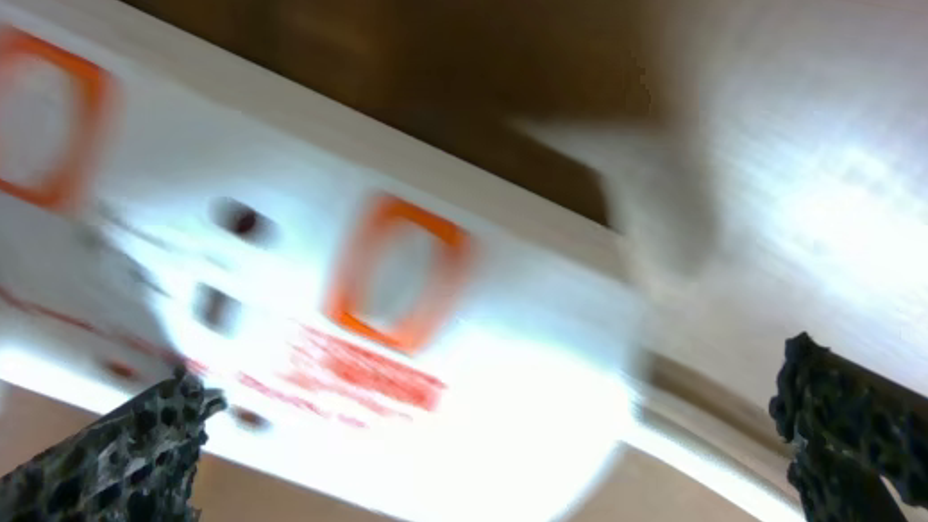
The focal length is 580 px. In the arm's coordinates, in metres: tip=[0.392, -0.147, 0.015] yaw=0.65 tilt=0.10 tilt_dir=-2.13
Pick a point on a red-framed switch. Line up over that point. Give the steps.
Red-framed switch: pixel (399, 269)
Going straight down, the gripper lands at: (465, 399)
Offset right in the picture ≈ -0.010 m
Offset up in the picture ≈ 0.025 m
Picture right, in the arm's axes = (cos(yaw), sin(yaw)) = (cos(0.65), sin(0.65)) = (0.796, 0.605)
Picture up, in the arm's axes = (-sin(yaw), cos(yaw)) = (-0.605, 0.796)
Move = offset right × picture right + offset up × picture up = -0.010 × (0.796, 0.605) + 0.025 × (-0.605, 0.796) = (-0.023, 0.014) m
New position = tip + move = (0.392, -0.147) + (-0.023, 0.014) = (0.369, -0.133) m
Distance to move = √((-0.023)² + 0.014²) = 0.027 m
Lined up before the move (within 0.02 m)? 0.027 ≥ 0.02, so no
